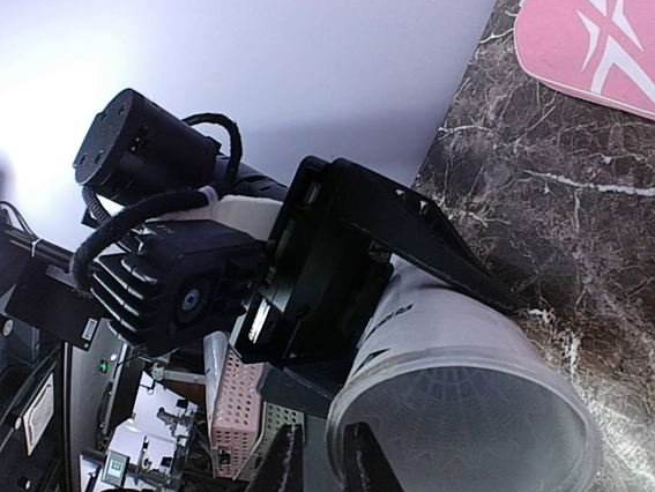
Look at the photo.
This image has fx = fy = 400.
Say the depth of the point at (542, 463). It's 0.100 metres away.
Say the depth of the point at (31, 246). It's 0.633 metres away.
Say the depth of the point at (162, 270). It's 0.098 metres away.
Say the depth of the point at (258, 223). It's 0.175 metres away.
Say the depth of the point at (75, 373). It's 3.621 metres away.
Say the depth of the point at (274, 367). It's 0.162 metres away.
